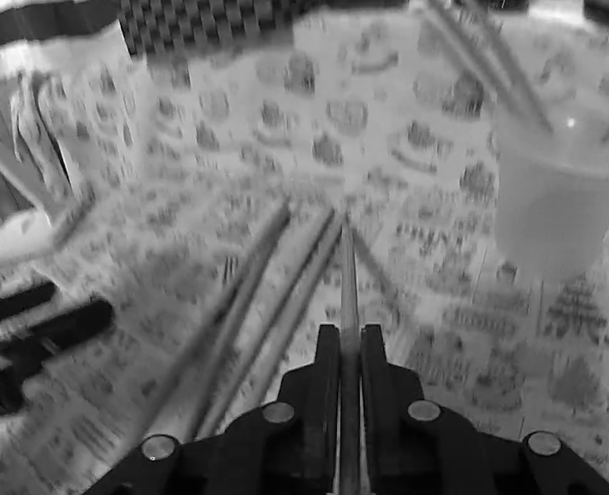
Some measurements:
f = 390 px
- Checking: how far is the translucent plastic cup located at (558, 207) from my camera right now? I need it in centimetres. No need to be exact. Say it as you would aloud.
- eighteen centimetres
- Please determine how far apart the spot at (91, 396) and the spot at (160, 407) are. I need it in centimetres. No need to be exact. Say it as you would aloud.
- six centimetres
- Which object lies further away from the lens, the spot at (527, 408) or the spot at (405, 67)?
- the spot at (405, 67)
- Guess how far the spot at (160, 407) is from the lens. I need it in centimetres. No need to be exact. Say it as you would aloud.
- twenty centimetres
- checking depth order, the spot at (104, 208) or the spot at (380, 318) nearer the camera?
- the spot at (380, 318)
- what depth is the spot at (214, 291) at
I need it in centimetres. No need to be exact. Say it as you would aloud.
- twenty-seven centimetres
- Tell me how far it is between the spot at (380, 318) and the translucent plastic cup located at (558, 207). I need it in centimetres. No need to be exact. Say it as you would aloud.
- twelve centimetres
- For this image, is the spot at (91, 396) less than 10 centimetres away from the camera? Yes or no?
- no
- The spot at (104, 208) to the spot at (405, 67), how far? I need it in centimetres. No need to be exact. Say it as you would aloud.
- thirty-seven centimetres
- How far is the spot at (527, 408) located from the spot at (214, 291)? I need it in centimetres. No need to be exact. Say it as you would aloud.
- twenty-one centimetres
